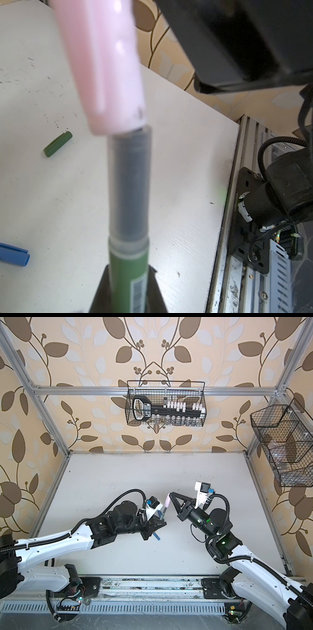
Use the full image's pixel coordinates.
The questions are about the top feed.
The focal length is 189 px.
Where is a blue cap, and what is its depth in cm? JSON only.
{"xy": [2, 253], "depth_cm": 22.1}
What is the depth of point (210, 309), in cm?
26.2
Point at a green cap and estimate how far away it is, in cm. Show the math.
Pixel: (57, 144)
Opposite edges: (44, 155), (70, 132)
Apparent size = sqrt((70 - 44)^2 + (155 - 132)^2) = 35 px
Real size ≈ 5.7 cm
Distance from the camera = focal length * real size / apparent size = 189 * 5.7 / 35 = 30.8 cm
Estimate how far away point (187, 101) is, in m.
0.508
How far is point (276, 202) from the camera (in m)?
0.302
